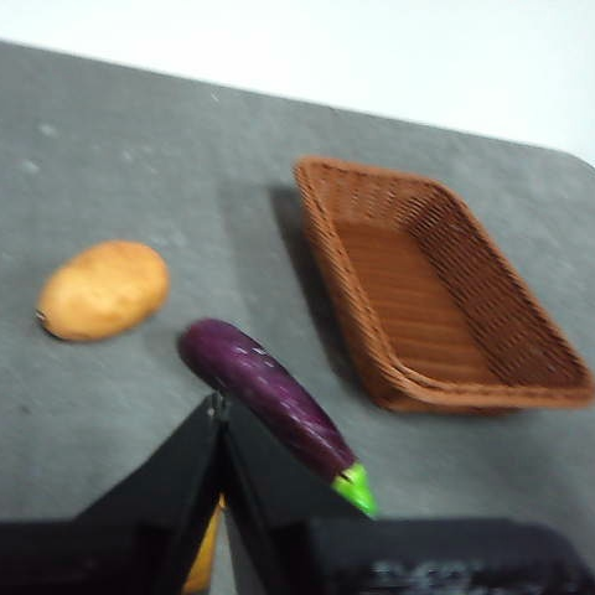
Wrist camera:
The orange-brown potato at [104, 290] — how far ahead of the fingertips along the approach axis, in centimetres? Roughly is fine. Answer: Roughly 22 centimetres.
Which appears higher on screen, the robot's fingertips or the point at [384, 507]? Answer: The robot's fingertips.
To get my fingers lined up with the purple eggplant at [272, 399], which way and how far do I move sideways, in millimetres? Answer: Right 34 millimetres.
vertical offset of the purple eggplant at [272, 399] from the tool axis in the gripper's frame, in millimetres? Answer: Down 117 millimetres.
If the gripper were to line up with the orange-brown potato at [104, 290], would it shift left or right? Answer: Left.
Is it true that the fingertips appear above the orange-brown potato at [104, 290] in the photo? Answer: No.
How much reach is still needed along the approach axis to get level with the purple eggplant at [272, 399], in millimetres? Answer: Roughly 202 millimetres.
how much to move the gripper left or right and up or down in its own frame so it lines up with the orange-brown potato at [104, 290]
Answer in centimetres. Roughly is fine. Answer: Left 7 centimetres and down 5 centimetres.
